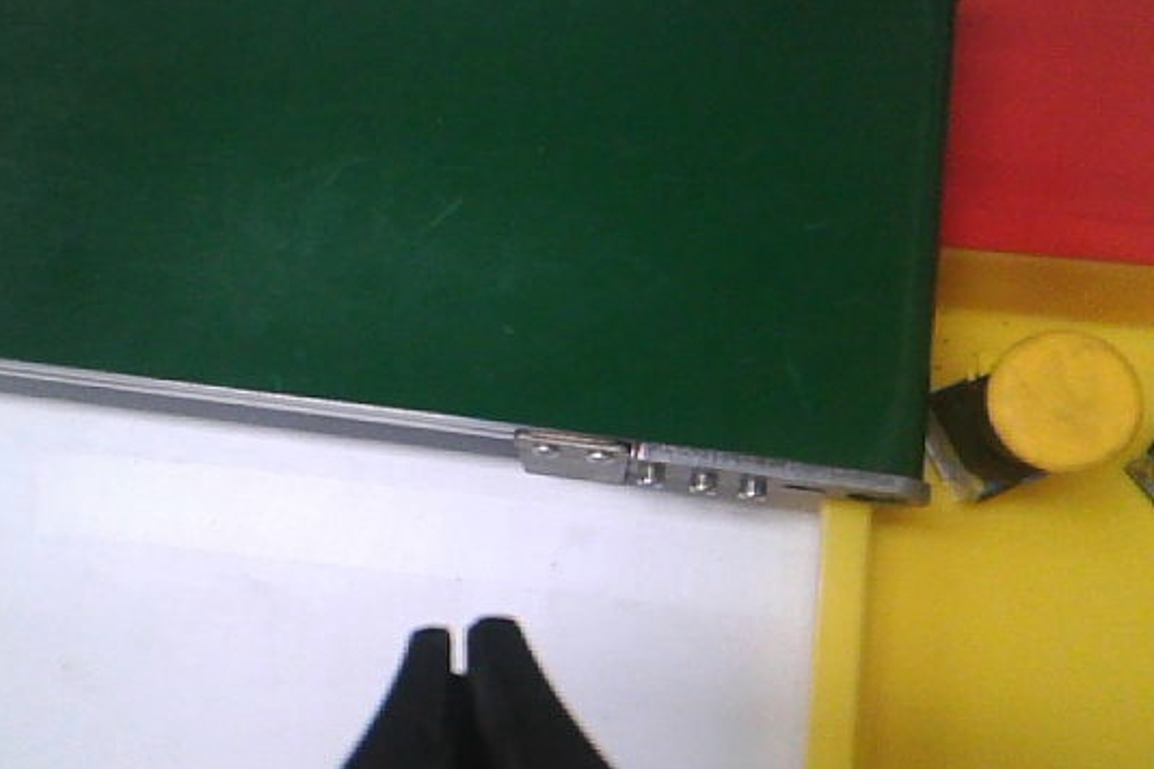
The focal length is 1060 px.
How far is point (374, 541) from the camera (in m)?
0.369
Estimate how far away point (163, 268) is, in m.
0.318
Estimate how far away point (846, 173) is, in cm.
30.3
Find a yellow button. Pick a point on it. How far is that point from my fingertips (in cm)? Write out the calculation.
Where the fingertips would meet: pixel (483, 709), depth ≈ 11.7 cm
Yellow button: pixel (1064, 400), depth ≈ 27.9 cm
Forward = object depth − fingertip depth = 27.9 − 11.7 = 16.2 cm
Right of the fingertips ≈ 15.5 cm
Down from the fingertips ≈ -3.6 cm
Total distance = √(forward² + right² + down²) = √(16.2² + 15.5² + (-3.6)²) = 22.7 cm
